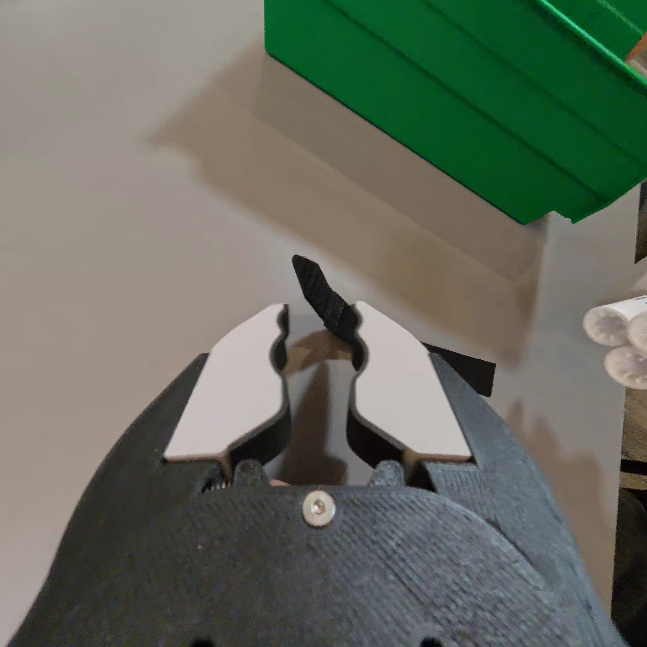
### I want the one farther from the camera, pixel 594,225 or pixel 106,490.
pixel 594,225

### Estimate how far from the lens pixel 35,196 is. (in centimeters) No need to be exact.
14

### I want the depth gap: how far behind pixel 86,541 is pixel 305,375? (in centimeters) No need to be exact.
10

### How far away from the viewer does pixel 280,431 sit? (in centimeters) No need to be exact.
7

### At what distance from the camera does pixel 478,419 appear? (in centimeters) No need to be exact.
7

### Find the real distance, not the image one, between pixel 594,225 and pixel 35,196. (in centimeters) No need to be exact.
45

